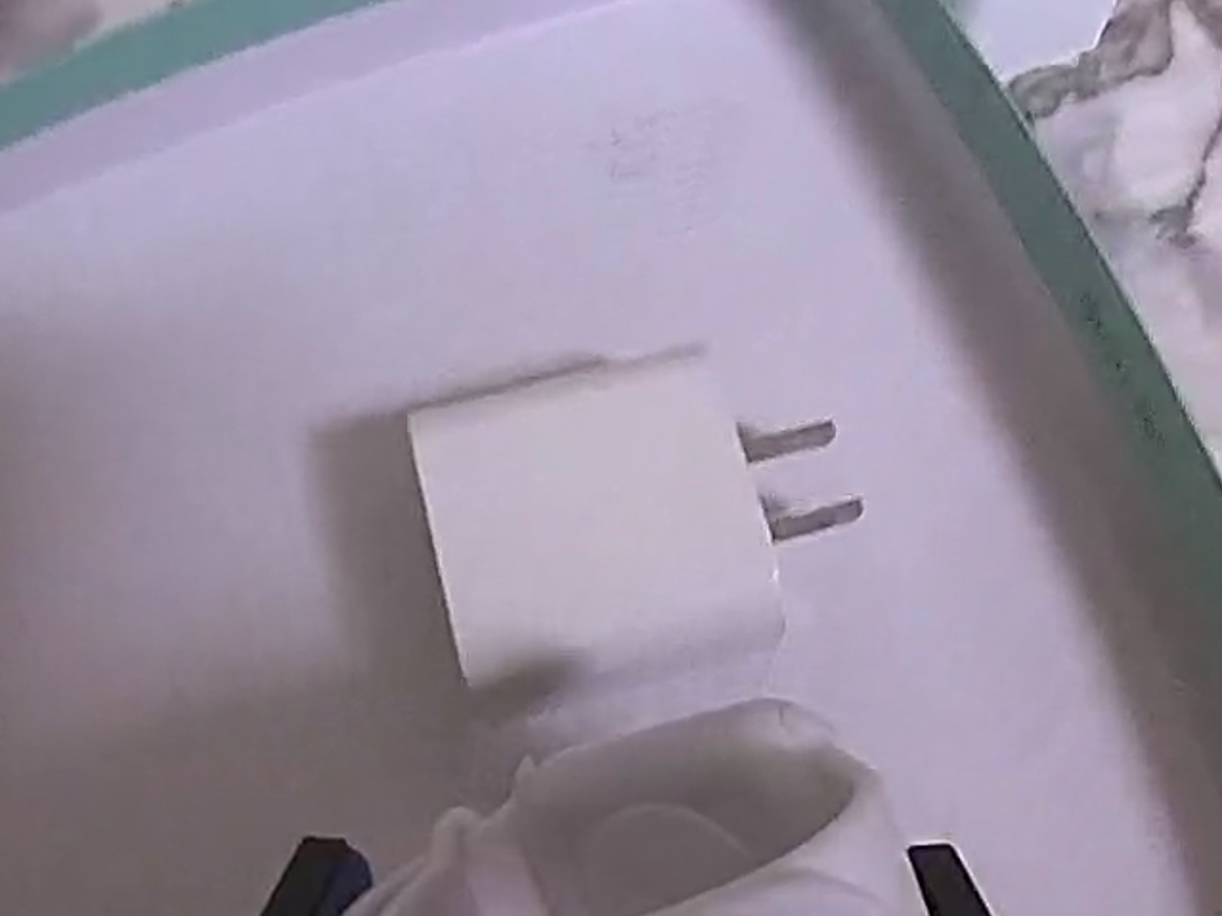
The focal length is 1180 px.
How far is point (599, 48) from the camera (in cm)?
20.7
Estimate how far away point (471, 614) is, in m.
0.145
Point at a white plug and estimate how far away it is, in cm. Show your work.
Position in the image: (591, 526)
Edge pixels: (609, 365), (675, 666)
Size in pixels = √((675 − 609)² + (666 − 365)²) = 308 px
Physical size ≈ 4.1 cm
Distance from the camera = focal length × physical size ÷ size in pixels = 1180 × 4.1 ÷ 308 = 15.7 cm
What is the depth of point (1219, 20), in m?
0.211
